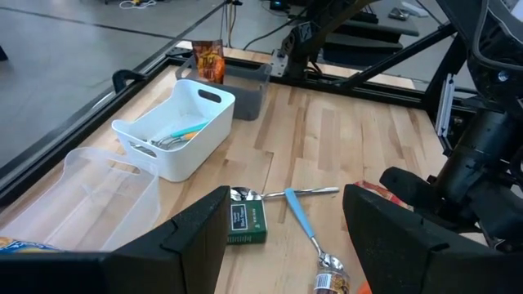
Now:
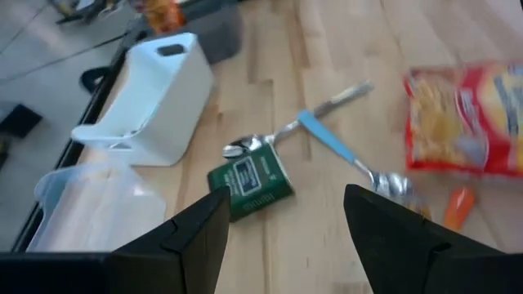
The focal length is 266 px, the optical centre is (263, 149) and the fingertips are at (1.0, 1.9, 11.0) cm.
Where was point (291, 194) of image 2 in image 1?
[263, 243]
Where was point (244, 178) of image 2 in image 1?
[236, 218]
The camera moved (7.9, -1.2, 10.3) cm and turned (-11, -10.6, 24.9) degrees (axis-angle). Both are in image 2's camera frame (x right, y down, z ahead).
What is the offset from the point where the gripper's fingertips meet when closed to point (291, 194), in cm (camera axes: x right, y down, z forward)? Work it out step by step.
Same point in image 1: (263, 243)
Lens distortion: small
Without the rotation = (263, 243) rotated by (11, 10.6, -24.9) degrees = (339, 173)
Disparity in x = 339 − 291 = 48 px
Pixels from centre = 339 − 263 = 76 px
Depth = (focal length × move right − pixels from centre × move ahead) / disparity = (266 × 7.9 − 76 × 10.3) / 48 = (2101.4 − 782.8) / 48 = 1318.6 / 48 = 27.5 cm
Right of the camera = (x − centre x) × depth / focal length = (291 − 263) × 27.5 / 266 = 2.9 cm
Down from the camera = (y − centre y) × depth / focal length = (194 − 149) × 27.5 / 266 = 4.7 cm
From the fingertips = (right, down, depth) − fingertips = (2.9, 4.7, 27.5) − (1.0, 1.9, 11.0) = (1.9, 2.8, 16.5) cm
Between the fingers? no
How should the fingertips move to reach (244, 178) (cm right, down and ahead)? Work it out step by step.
Same point in image 1: (236, 218)
Lens distortion: small
Without the rotation = (236, 218) rotated by (11, 10.6, -24.9) degrees = (304, 161)
Disparity in x = 304 − 244 = 60 px
Pixels from centre = 304 − 263 = 41 px
Depth = (focal length × move right − pixels from centre × move ahead) / disparity = (266 × 7.9 − 41 × 10.3) / 60 = (2101.4 − 422.3) / 60 = 1679.1 / 60 = 28.0 cm
Right of the camera = (x − centre x) × depth / focal length = (244 − 263) × 28.0 / 266 = -2.0 cm
Down from the camera = (y − centre y) × depth / focal length = (178 − 149) × 28.0 / 266 = 3.1 cm
From the fingertips = (right, down, depth) − fingertips = (-2.0, 3.1, 28.0) − (1.0, 1.9, 11.0) = (-3.0, 1.2, 17.0) cm
Between the fingers? no
